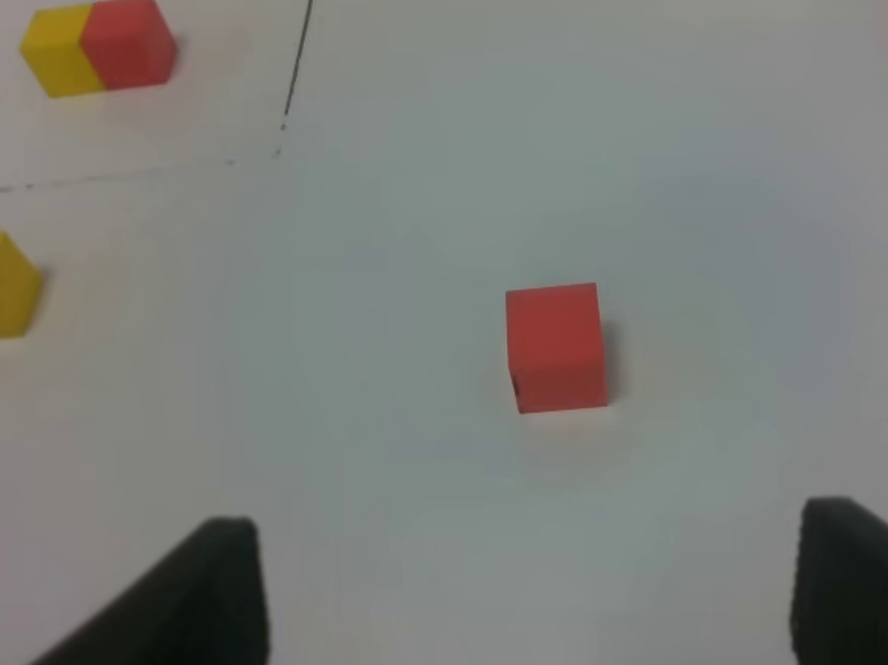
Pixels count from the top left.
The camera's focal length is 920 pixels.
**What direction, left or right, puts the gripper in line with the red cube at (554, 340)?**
Right.

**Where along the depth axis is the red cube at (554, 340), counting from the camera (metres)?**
~0.370 meters.

